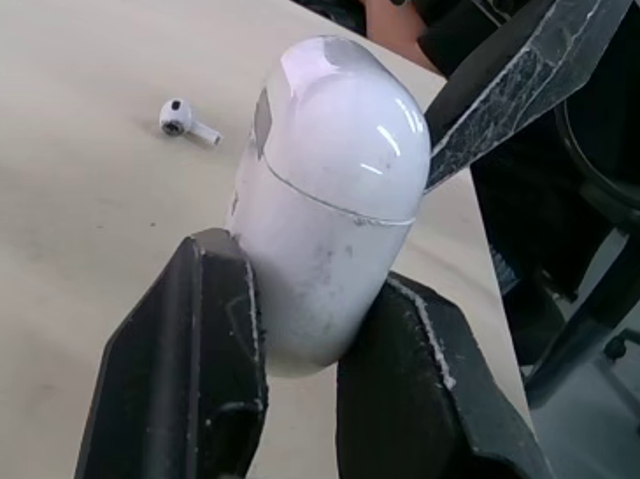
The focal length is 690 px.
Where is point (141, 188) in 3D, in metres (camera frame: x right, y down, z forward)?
(-0.068, -0.019, 0.255)

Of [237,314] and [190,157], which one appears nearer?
[237,314]

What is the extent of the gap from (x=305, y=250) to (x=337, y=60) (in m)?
0.024

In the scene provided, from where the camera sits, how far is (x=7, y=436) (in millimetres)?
147

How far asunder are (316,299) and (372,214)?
12mm

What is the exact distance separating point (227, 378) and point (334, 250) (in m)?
0.022

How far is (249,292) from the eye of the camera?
7.4 cm

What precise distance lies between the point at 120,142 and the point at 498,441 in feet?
0.802

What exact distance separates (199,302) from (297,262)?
0.59 inches

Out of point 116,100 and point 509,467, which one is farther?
point 116,100

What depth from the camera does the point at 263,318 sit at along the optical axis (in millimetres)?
84

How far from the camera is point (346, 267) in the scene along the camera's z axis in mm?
81

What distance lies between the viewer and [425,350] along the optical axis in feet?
0.237

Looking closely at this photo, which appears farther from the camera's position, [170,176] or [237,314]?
[170,176]

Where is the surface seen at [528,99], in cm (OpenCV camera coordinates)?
(3.2, -2.2, 11.1)

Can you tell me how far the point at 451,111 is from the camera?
114 mm

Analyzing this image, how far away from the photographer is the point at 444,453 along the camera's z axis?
0.214ft

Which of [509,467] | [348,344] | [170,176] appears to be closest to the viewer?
[509,467]

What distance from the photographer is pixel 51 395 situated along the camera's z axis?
0.160 m

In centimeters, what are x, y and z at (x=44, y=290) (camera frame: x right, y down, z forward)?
(-8.0, 1.5, 19.1)

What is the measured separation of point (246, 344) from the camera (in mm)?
68

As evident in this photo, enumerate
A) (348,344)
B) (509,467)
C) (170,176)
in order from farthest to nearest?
(170,176)
(348,344)
(509,467)

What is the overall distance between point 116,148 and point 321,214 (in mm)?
216
